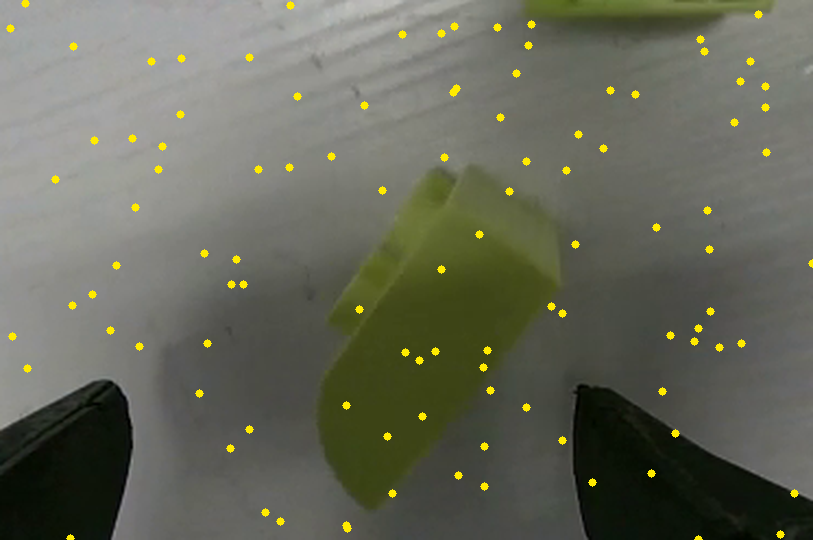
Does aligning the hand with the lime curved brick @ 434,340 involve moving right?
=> yes
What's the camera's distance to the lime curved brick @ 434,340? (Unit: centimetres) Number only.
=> 12.0
